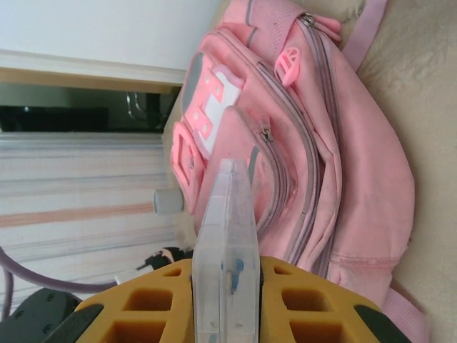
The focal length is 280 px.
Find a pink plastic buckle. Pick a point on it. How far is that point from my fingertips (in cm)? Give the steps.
Where the fingertips would meet: pixel (228, 271), depth ≈ 9.4 cm
Pink plastic buckle: pixel (288, 62), depth ≈ 26.4 cm
Forward = object depth − fingertip depth = 26.4 − 9.4 = 17.0 cm
Right of the fingertips ≈ 5.7 cm
Down from the fingertips ≈ -13.5 cm
Distance = √(forward² + right² + down²) = √(17.0² + 5.7² + (-13.5)²) = 22.4 cm
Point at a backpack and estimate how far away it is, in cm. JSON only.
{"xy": [275, 99], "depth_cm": 26.8}
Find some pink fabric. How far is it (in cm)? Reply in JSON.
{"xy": [355, 49], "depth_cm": 26.6}
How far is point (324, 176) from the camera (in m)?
0.22
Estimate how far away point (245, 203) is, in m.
0.10
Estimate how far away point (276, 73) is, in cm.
27.9
